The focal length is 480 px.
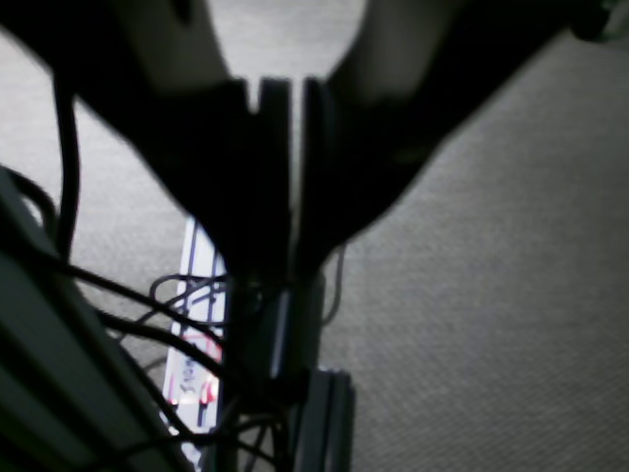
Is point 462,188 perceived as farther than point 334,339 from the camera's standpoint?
Yes

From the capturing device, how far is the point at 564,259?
0.715m

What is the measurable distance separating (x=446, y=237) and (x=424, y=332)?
0.530 ft

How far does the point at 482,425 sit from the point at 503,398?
0.042 meters

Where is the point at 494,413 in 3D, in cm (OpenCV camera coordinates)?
(19.7, 19.5, 58.8)

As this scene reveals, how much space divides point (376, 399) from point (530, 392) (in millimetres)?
174

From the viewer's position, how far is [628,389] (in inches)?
23.96

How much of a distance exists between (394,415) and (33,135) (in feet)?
2.358

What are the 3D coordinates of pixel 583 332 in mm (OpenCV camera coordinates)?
(326, 115, 650)

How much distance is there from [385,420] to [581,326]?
280mm

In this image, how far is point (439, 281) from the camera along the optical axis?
2.254 ft

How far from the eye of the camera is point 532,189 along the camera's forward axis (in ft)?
2.609

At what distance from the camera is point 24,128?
814 mm

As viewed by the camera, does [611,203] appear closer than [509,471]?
No

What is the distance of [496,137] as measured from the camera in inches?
34.30

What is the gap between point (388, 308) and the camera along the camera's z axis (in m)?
0.659

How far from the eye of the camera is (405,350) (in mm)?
626

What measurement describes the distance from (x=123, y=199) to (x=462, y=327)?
1.729 ft

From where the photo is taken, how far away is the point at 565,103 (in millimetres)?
931

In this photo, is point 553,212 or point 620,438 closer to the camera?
point 620,438

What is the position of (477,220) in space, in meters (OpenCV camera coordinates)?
(0.246, -0.023, 0.755)
